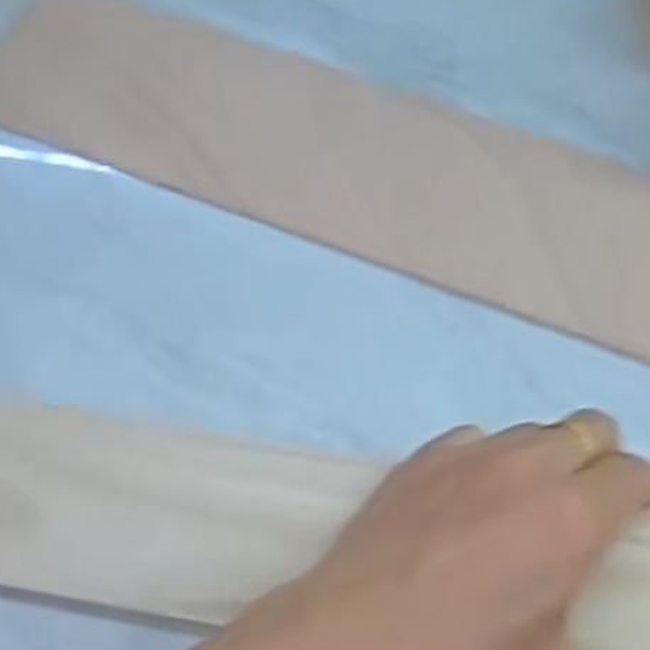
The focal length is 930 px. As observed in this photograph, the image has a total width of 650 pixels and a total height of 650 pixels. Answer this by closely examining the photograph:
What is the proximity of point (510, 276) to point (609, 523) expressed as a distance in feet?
0.881

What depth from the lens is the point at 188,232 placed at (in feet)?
1.894

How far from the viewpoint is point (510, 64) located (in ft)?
2.228

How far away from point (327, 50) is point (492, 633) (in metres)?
0.493

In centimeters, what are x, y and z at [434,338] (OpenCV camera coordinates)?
(6.3, 0.8, 53.7)

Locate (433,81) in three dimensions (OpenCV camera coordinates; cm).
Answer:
(7.7, -17.5, 67.3)

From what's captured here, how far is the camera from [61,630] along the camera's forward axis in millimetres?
435

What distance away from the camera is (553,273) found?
0.567 meters

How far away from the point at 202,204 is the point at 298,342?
119 mm

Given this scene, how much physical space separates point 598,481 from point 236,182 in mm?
343

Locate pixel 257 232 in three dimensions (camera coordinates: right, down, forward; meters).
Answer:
(-0.041, -0.057, 0.575)

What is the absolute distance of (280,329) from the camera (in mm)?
538

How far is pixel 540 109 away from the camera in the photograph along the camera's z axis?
0.663 meters

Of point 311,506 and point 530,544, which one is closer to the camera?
point 530,544

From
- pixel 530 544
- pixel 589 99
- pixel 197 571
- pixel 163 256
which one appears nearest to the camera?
pixel 530 544

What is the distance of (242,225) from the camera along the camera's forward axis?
57.8 centimetres

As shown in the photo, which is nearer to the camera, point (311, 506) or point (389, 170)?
point (311, 506)

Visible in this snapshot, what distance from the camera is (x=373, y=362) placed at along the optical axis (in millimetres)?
528

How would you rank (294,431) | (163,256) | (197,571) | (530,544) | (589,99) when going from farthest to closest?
(589,99)
(163,256)
(294,431)
(197,571)
(530,544)

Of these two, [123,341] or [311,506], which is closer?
[311,506]

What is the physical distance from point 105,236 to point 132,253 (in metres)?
0.022

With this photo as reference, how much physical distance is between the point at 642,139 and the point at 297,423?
0.328 meters

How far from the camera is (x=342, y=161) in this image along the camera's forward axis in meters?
0.599
